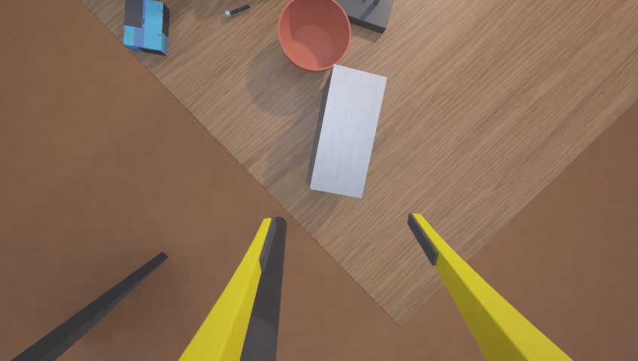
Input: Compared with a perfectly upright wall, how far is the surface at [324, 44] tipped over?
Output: 90 degrees.
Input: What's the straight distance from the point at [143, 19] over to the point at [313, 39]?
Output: 19.2 cm.
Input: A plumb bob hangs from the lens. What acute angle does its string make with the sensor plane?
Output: 81 degrees.
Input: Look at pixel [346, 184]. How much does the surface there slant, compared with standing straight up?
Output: 90 degrees.
